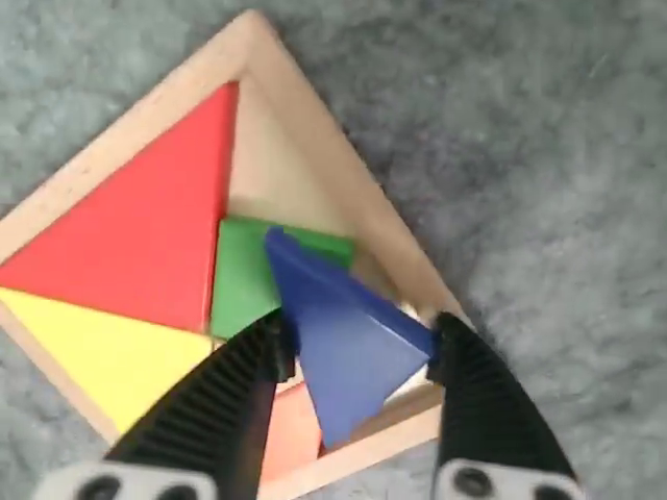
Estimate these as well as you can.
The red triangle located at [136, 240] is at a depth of 13.7 centimeters.
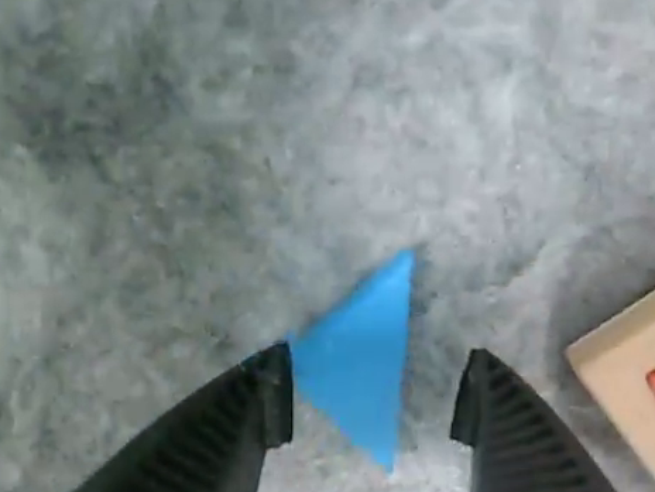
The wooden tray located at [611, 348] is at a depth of 12.6 centimeters.
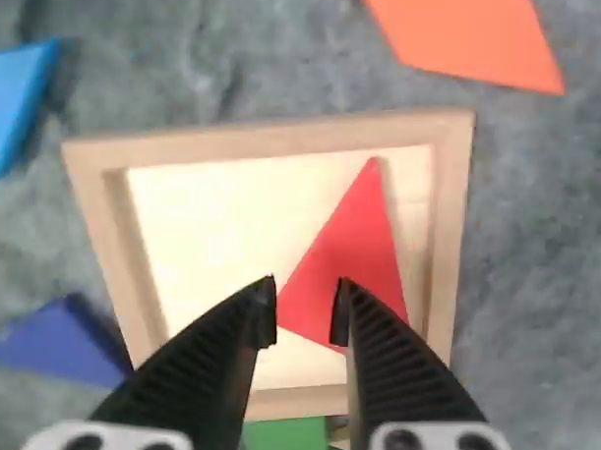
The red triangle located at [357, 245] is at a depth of 15.9 centimeters.
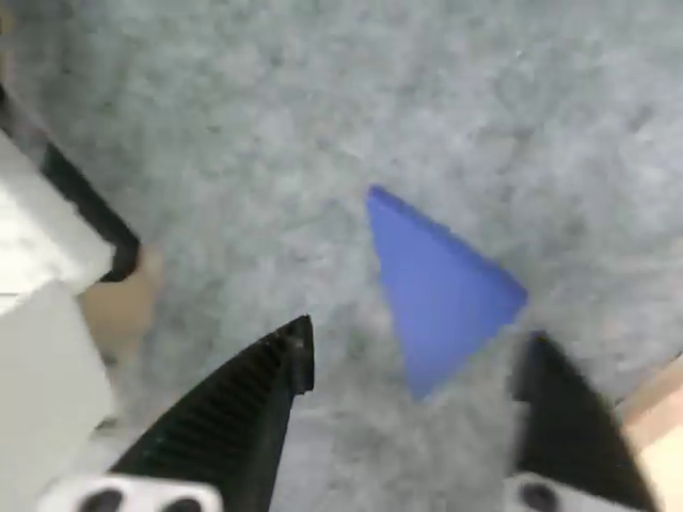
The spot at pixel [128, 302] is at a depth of 17.3 centimeters.
